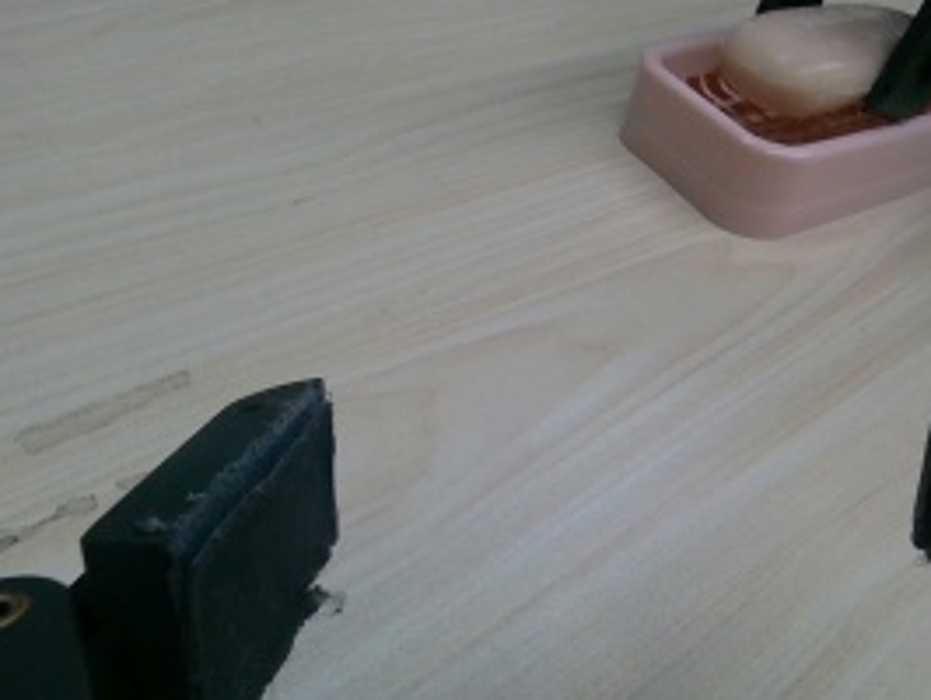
Edge to edge, the oval peach soap bar located at (803, 54) spans 56 mm.
The depth of the oval peach soap bar located at (803, 54) is 262 mm.
